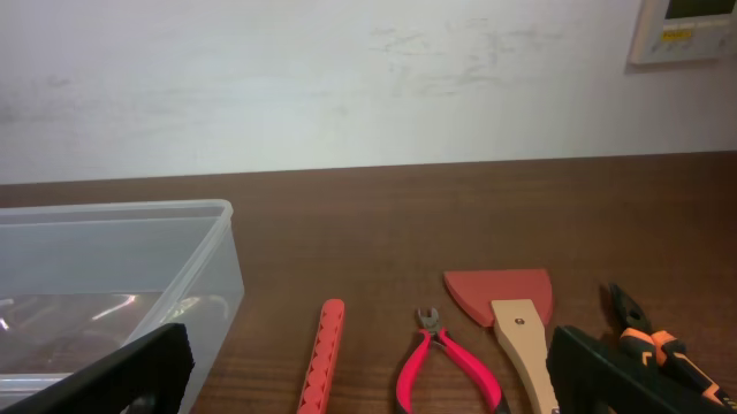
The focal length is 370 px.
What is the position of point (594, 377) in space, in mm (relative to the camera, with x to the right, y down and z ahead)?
(47, 35, 76)

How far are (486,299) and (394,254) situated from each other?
0.117 m

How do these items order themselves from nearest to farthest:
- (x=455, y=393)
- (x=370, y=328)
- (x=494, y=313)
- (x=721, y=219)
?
(x=455, y=393), (x=494, y=313), (x=370, y=328), (x=721, y=219)

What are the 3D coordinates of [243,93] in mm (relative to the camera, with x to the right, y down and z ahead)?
(-193, -178, 592)

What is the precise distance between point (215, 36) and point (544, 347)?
577 mm

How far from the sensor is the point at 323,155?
0.631m

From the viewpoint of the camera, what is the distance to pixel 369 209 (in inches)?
19.74

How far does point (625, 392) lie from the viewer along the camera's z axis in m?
0.067

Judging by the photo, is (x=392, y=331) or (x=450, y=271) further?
(x=450, y=271)

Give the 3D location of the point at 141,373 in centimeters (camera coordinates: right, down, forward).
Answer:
(-4.5, 3.4, 7.5)

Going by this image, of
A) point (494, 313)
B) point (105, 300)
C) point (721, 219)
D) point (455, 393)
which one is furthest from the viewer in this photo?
point (721, 219)

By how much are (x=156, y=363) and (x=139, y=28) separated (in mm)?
638

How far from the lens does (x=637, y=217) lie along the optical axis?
435mm

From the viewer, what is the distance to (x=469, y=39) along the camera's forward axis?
523mm

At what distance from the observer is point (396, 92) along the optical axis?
56.8 centimetres

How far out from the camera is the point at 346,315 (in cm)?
33.6

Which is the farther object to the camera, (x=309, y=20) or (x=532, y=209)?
(x=309, y=20)

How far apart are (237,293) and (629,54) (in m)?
0.593

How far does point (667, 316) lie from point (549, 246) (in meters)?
0.119

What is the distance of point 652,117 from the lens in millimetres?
556

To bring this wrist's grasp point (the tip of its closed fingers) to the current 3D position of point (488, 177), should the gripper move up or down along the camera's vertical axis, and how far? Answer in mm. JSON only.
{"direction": "up", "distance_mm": 77}

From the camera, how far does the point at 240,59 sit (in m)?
0.567

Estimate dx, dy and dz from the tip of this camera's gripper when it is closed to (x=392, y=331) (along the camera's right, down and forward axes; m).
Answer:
(0.023, 0.072, 0.221)

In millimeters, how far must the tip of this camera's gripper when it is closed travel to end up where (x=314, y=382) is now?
197

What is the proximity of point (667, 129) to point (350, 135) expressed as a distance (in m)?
0.486

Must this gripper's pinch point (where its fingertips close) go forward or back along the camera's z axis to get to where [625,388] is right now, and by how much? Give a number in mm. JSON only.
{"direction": "back", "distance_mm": 28}
